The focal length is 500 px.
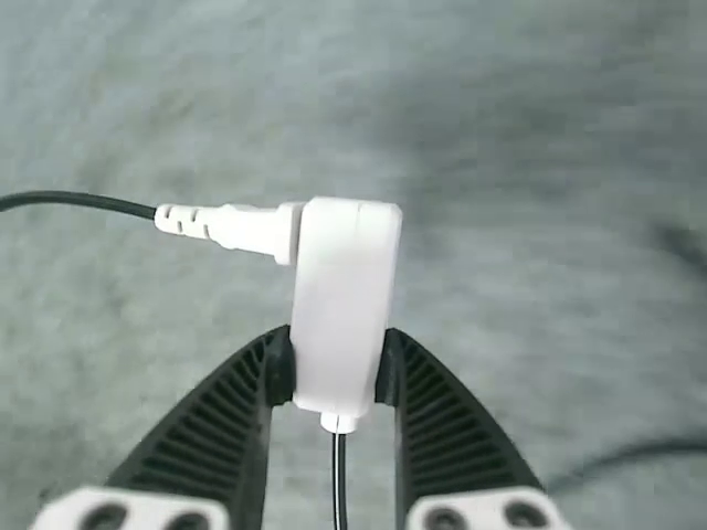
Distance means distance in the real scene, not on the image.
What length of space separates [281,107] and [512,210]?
9.4 centimetres

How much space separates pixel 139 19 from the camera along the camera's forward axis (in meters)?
0.196

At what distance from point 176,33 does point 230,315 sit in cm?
11.2

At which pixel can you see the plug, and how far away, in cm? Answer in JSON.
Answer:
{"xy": [233, 224], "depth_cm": 12.6}

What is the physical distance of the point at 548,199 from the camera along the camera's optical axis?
0.176 metres

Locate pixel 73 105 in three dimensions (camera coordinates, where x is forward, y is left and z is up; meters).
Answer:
(0.205, 0.120, 0.066)

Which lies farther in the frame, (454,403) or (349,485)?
(349,485)

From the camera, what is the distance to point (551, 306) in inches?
7.07

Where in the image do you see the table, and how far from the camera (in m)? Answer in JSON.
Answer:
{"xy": [552, 166], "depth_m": 0.175}

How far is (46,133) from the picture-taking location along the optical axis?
208mm

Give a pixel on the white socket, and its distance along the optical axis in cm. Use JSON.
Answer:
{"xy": [345, 277], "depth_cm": 11.9}

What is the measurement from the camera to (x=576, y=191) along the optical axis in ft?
0.572

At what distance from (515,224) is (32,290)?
204 millimetres

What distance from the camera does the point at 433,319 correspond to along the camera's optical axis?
0.188 meters

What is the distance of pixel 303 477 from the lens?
204 mm

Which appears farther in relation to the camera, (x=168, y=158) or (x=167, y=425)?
(x=168, y=158)

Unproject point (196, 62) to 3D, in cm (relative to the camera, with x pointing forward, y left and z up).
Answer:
(19.4, 6.5, 7.9)

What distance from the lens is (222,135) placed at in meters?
0.195

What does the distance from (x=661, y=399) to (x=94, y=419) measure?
0.748ft

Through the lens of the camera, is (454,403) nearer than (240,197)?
Yes
